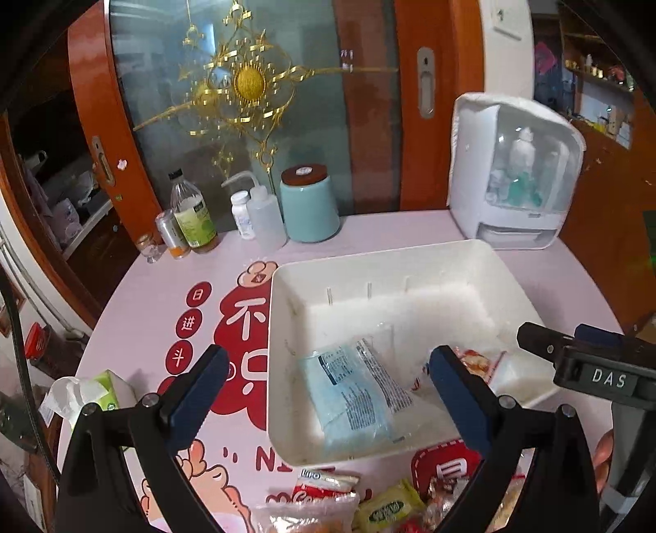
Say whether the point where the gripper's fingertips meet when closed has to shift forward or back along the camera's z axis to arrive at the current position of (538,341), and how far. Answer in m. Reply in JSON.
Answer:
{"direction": "back", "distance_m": 0.018}

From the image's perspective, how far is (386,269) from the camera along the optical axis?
1.138 feet

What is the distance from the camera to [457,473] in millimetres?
188

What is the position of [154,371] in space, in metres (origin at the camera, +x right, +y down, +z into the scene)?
(-0.279, 0.152, 0.319)

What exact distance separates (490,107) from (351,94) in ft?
0.893

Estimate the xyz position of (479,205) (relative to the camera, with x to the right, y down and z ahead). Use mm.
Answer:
(264, -125, 363)

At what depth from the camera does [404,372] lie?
11.24 inches

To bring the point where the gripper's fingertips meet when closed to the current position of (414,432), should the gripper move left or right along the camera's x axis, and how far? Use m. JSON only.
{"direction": "right", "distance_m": 0.090}

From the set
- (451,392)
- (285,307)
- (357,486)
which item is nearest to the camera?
(451,392)

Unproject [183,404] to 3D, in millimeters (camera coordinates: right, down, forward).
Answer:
(-48, 42, 66)

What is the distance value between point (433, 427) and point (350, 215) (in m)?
0.516

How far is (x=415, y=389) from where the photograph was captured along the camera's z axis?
9.79 inches

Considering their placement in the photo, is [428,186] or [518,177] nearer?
[518,177]

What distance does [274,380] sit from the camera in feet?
0.739

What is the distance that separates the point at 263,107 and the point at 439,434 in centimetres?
59.2

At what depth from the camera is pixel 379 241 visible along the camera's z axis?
48.4 centimetres

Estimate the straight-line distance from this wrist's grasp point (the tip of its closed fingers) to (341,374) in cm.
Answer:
15.9

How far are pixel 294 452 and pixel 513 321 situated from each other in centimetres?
31.2

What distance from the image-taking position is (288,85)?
38.1 centimetres

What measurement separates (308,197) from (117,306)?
501mm

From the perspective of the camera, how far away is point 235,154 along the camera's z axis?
48.6 centimetres

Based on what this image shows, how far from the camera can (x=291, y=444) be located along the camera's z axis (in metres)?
0.214

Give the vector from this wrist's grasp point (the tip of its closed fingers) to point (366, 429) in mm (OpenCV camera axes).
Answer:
(40, 117, 88)

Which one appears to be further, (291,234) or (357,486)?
(291,234)

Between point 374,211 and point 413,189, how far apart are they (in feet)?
0.379

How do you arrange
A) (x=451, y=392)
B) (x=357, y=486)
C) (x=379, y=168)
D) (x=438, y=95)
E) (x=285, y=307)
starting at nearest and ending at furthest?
(x=451, y=392), (x=357, y=486), (x=285, y=307), (x=438, y=95), (x=379, y=168)

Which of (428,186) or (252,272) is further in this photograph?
(428,186)
